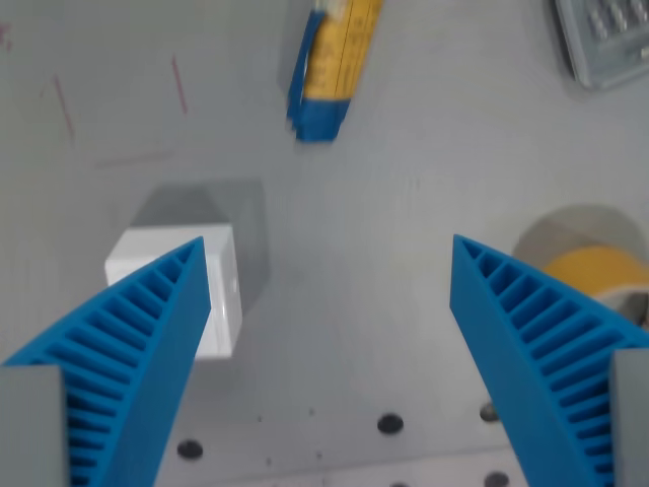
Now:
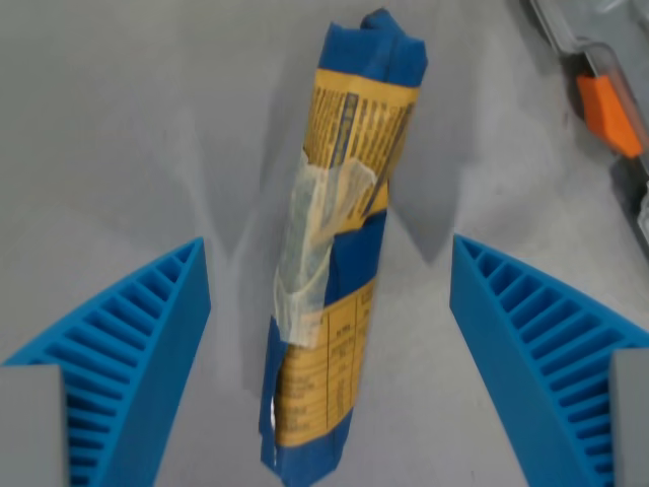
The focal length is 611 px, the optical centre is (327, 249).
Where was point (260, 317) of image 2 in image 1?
[297, 32]
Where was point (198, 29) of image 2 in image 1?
out of view
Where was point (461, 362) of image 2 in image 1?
[426, 94]
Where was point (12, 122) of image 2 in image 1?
out of view
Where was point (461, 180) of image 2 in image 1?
out of view
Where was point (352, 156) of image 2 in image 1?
out of view
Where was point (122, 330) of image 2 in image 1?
on the gripper
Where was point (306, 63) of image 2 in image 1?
out of view
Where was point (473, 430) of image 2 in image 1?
[425, 151]
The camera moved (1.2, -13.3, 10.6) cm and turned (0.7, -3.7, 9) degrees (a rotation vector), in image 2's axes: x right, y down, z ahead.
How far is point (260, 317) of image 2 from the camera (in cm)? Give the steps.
In image 1: (297, 32)
Lens distortion: small
Corrected for the turn = (297, 32) rotated by (-0.7, 3.7, -9) degrees = (304, 45)
Parallax in y = 45 - 317 = -272 px
Pixels from centre = 45 - 249 = -204 px
Depth = (focal length * move down - pixels from centre * move ahead) / parallax = (611 * (-13.3) - (-204) * 10.6) / (-272) = (-8126.3 - (-2162.4)) / (-272) = -5963.9 / (-272) = 21.9 cm
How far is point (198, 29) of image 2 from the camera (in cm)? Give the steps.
In image 1: out of view, so can't triangulate
Depth ≈ 18.5 cm
